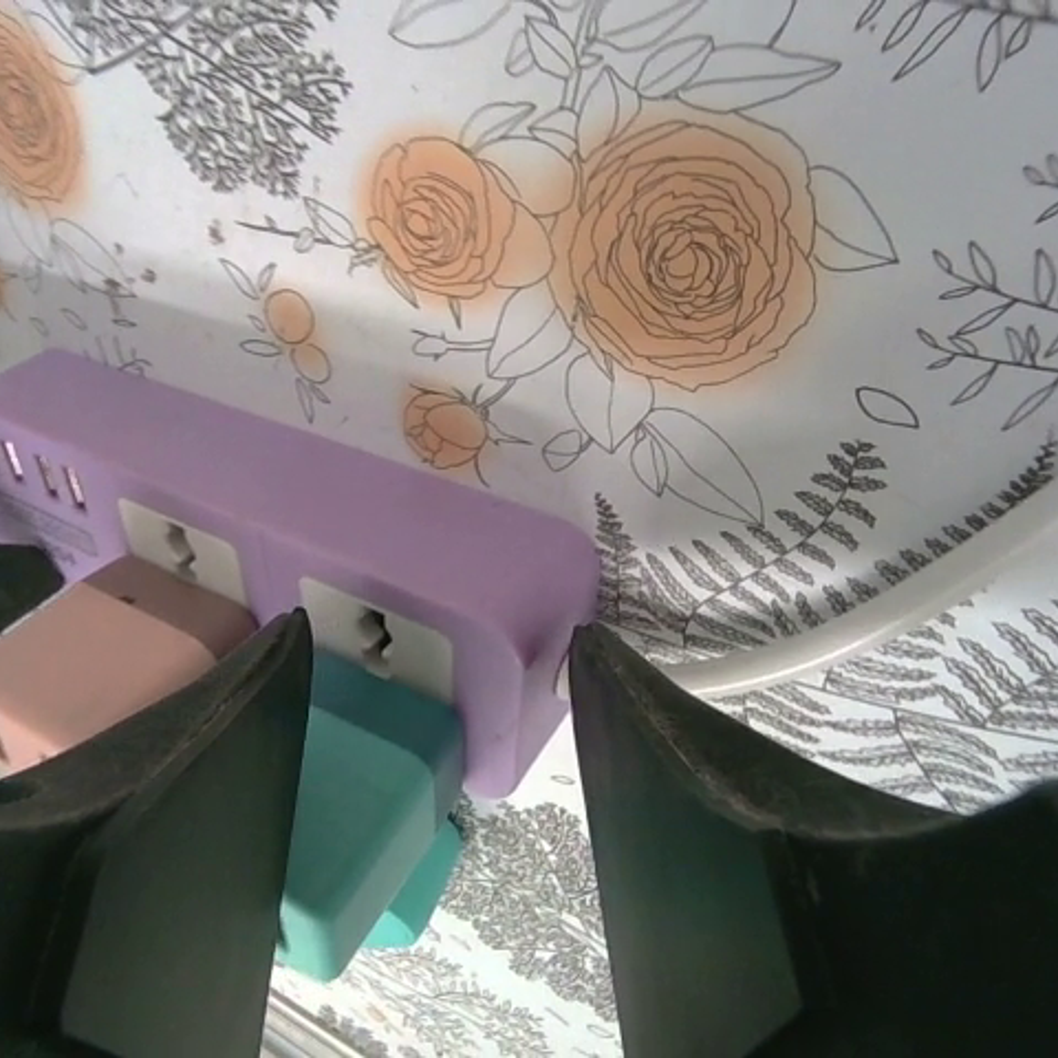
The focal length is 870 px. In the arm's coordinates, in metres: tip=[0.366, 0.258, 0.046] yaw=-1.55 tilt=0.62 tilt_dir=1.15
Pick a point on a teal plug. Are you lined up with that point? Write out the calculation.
Teal plug: at (384, 750)
Spot straight below the gripper: (439, 636)
Error right in the image ~ -0.003 m
Error up in the image ~ -0.019 m
Image right, in the arm's axes = (cos(yaw), sin(yaw)) = (cos(-1.55), sin(-1.55)) = (0.021, -1.000)
Image up, in the arm's axes = (-sin(yaw), cos(yaw)) = (1.000, 0.021)
Move = error right * image right + error up * image up = -0.003 * (0.021, -1.000) + (-0.019) * (1.000, 0.021) = (-0.019, 0.003) m
Target = tip + move = (0.366, 0.258) + (-0.019, 0.003) = (0.347, 0.261) m
Length of the move = sqrt((-0.019)**2 + 0.003**2) = 0.019 m
Lined up (within 0.02 m)? 0.019 < 0.02, so yes
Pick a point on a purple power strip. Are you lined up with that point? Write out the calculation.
Purple power strip: at (497, 574)
Spot straight below the gripper: (439, 636)
Error right in the image ~ 0.004 m
Error up in the image ~ 0.008 m
Image right, in the arm's axes = (cos(yaw), sin(yaw)) = (cos(-1.55), sin(-1.55)) = (0.021, -1.000)
Image up, in the arm's axes = (-sin(yaw), cos(yaw)) = (1.000, 0.021)
Move = error right * image right + error up * image up = 0.004 * (0.021, -1.000) + 0.008 * (1.000, 0.021) = (0.008, -0.004) m
Target = tip + move = (0.366, 0.258) + (0.008, -0.004) = (0.374, 0.254) m
Length of the move = sqrt(0.008**2 + (-0.004)**2) = 0.009 m
Lined up (within 0.02 m)? 0.009 < 0.02, so yes
